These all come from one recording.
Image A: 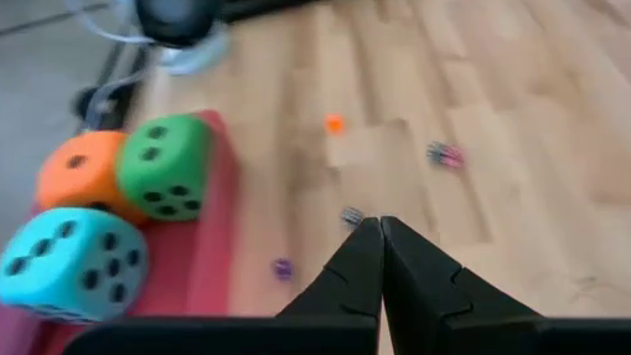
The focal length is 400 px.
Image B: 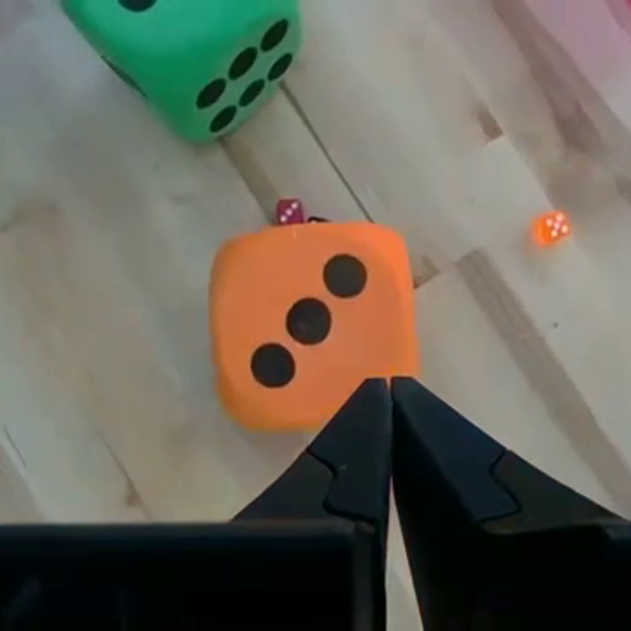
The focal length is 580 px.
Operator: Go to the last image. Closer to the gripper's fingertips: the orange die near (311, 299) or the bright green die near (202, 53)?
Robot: orange die
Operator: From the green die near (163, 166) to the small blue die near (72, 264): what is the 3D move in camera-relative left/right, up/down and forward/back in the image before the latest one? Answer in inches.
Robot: left by 2.0, down by 3.0, back by 1.8
